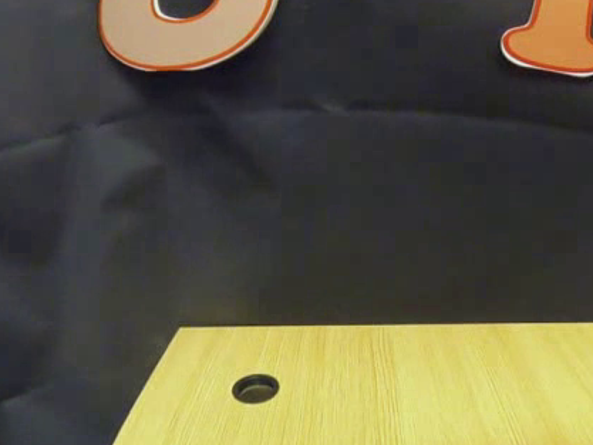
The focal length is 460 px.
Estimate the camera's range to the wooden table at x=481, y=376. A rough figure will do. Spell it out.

fifty centimetres

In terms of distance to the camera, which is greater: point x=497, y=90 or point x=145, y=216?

point x=145, y=216

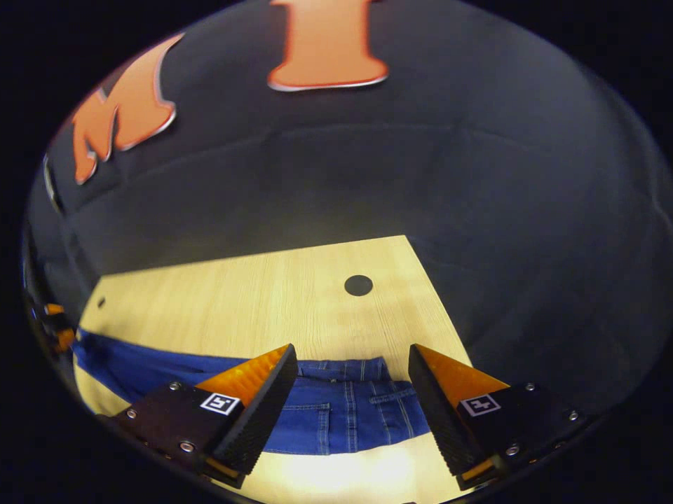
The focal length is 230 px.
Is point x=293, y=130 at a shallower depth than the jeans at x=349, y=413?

no

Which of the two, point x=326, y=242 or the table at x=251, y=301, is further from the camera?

point x=326, y=242

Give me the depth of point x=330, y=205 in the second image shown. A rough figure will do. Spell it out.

forty-five centimetres

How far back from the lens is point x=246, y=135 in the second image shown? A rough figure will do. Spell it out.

thirty-two centimetres

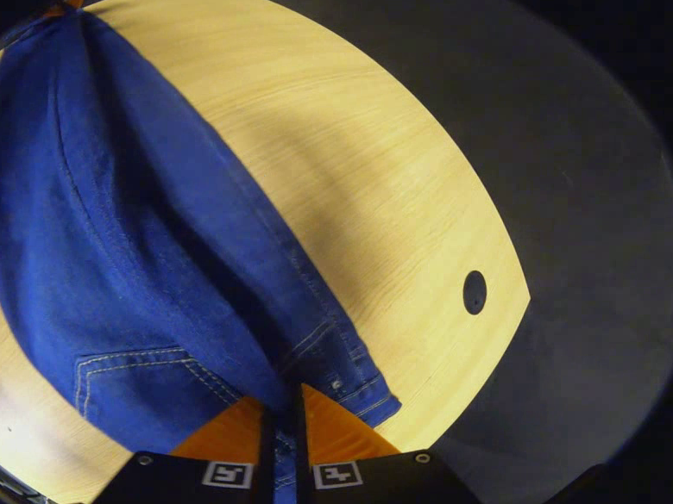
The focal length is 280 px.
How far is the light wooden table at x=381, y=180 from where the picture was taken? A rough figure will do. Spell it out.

twenty-six centimetres

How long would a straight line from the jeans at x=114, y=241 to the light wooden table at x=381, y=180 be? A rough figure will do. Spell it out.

twenty-three centimetres

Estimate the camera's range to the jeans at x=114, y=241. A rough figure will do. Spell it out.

eleven centimetres

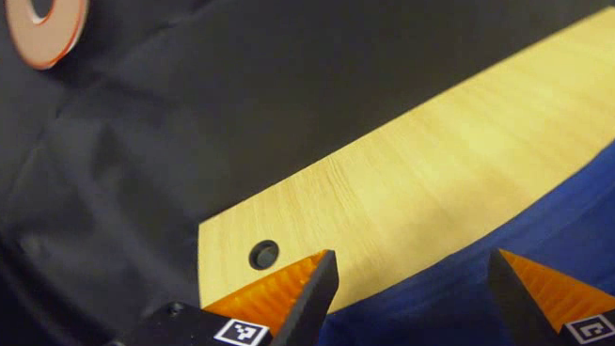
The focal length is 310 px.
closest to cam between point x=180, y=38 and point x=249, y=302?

point x=249, y=302

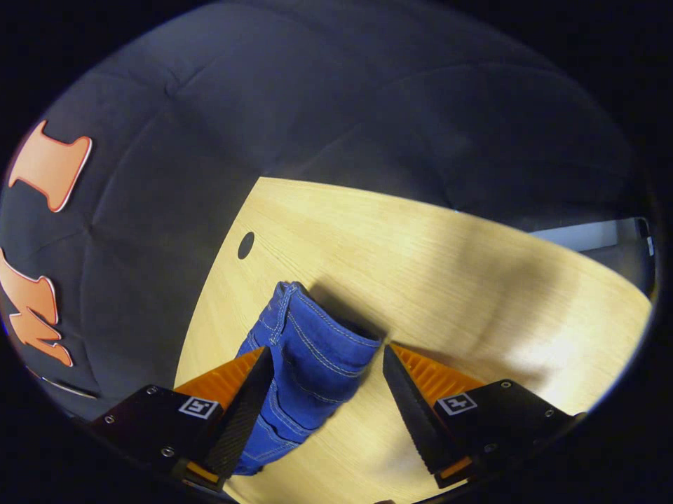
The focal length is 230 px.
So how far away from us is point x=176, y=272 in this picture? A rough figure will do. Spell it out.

forty-two centimetres

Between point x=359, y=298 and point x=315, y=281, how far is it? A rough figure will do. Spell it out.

six centimetres

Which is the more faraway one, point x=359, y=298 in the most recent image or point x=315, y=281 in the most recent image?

point x=315, y=281 in the most recent image

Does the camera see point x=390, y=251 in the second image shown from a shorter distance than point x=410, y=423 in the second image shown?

no

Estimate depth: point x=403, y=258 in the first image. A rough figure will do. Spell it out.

fifty-seven centimetres

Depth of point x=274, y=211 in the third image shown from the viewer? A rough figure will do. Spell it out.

eighteen centimetres

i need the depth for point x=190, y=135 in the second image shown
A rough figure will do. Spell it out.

thirty centimetres

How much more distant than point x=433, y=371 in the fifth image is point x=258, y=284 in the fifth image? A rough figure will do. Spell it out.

twenty-one centimetres

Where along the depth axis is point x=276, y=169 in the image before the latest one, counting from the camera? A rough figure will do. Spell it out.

forty-six centimetres

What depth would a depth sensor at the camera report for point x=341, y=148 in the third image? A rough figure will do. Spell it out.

twenty-four centimetres

